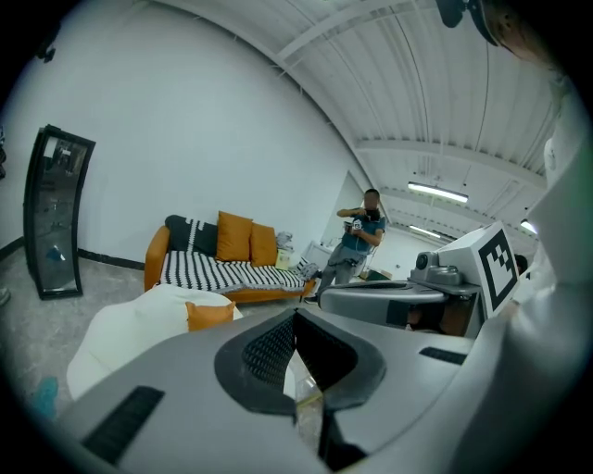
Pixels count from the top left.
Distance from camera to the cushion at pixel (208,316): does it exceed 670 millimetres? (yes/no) no
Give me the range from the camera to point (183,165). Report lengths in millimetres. 1018 millimetres
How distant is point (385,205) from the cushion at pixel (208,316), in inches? 210.4 inches
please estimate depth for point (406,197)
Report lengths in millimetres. 3041 millimetres
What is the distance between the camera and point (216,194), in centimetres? 131.3 centimetres
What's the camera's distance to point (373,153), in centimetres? 233.0 centimetres
